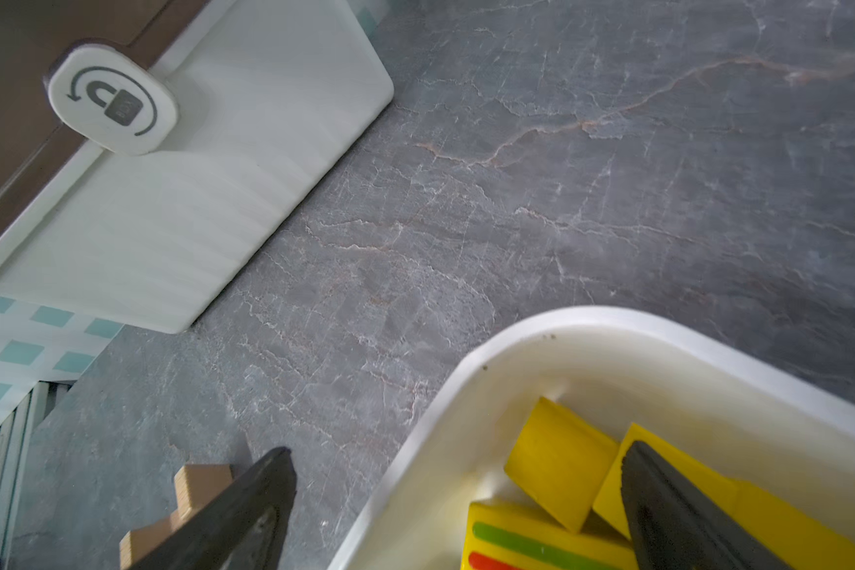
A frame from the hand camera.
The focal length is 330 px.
Is pulling the small yellow block at x=563, y=455 to the left in the photo a way to move it away from the tan block at x=200, y=481?
no

Starting at the tan block at x=200, y=481 in the picture, which horizontal direction leads toward the small yellow block at x=563, y=455, right or left?
right

